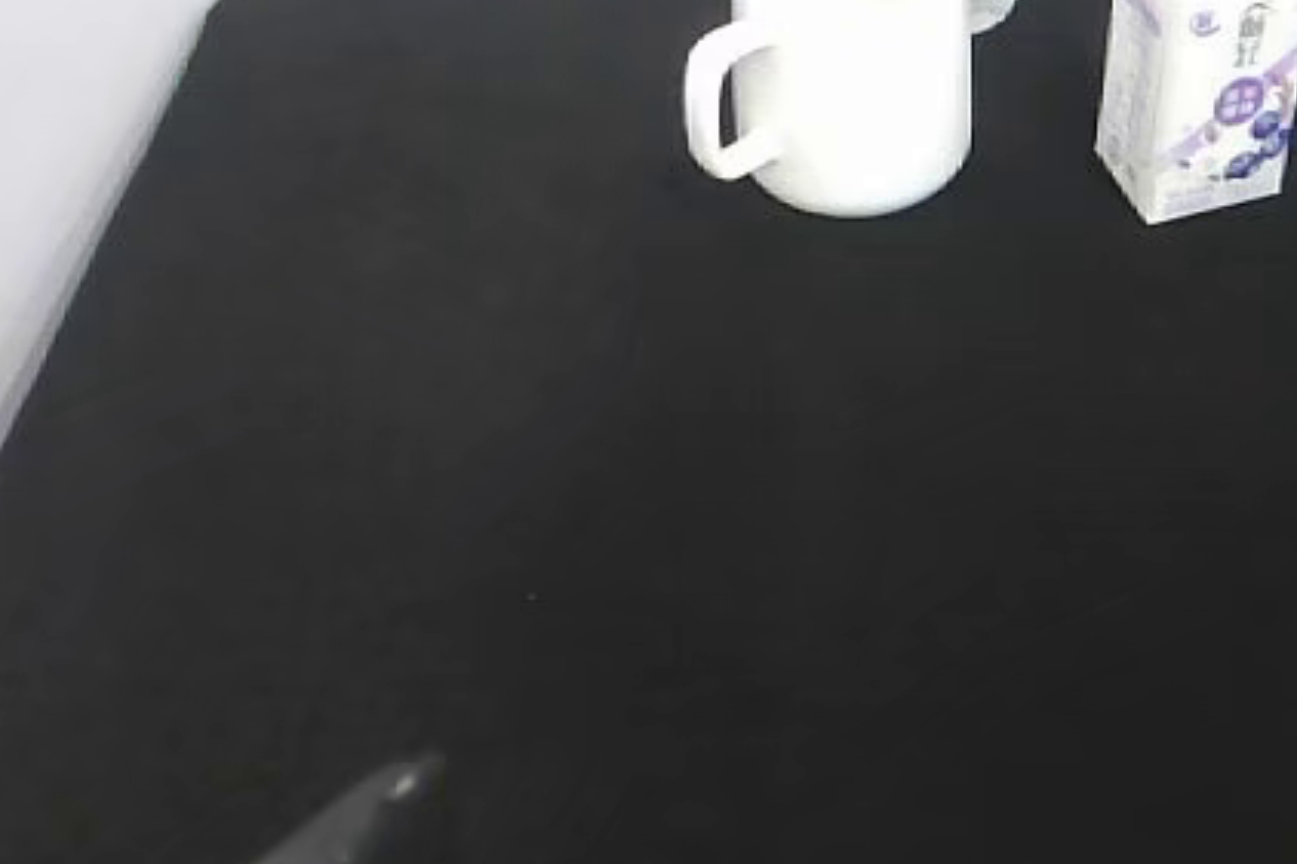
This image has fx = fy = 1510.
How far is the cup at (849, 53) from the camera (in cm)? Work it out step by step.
Actual span ≈ 9.8 cm
Edges: (693, 53), (969, 53)
Apparent span = 969 - 693 = 276 px
Depth = focal length * actual span / apparent span = 1510 * 9.8 / 276 = 53.6 cm
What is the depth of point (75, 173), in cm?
57.1
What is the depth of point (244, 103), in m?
0.607
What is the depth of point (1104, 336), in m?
0.503
